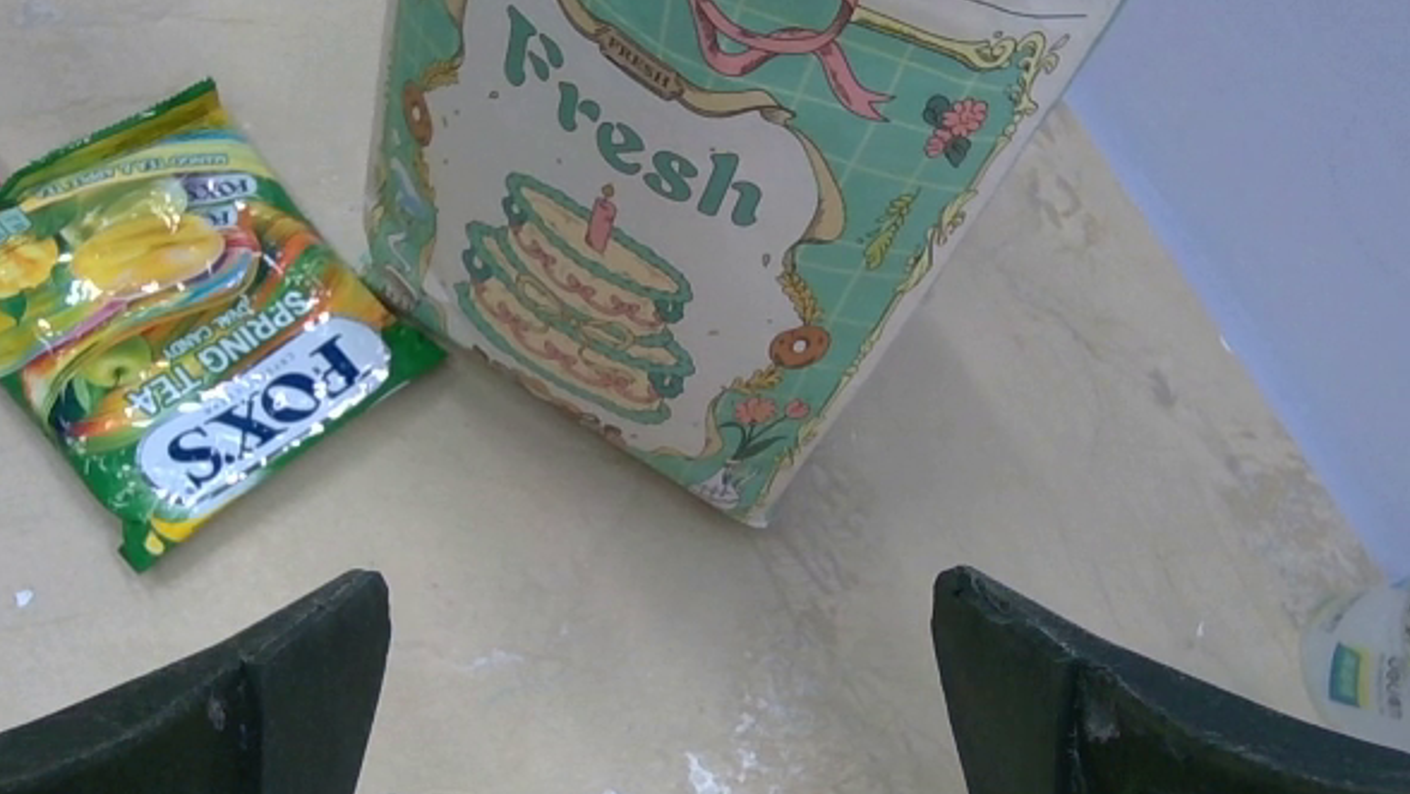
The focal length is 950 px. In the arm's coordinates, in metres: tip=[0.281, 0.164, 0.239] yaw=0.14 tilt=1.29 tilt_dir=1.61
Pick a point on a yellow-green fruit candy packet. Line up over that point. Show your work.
Yellow-green fruit candy packet: pixel (140, 284)
Spot straight below the gripper: (482, 746)
Error right in the picture ≈ -0.139 m
Error up in the picture ≈ 0.158 m
Picture right, in the arm's axes = (cos(yaw), sin(yaw)) = (cos(0.14), sin(0.14)) = (0.990, 0.140)
Picture up, in the arm's axes = (-sin(yaw), cos(yaw)) = (-0.140, 0.990)
Move = error right × picture right + error up × picture up = -0.139 × (0.990, 0.140) + 0.158 × (-0.140, 0.990) = (-0.160, 0.137) m
Goal = tip + move = (0.281, 0.164) + (-0.160, 0.137) = (0.121, 0.301) m
Length of the move = √((-0.160)² + 0.137²) = 0.211 m
Lined up to begin with (within 0.02 m)? 0.211 ≥ 0.02, so no
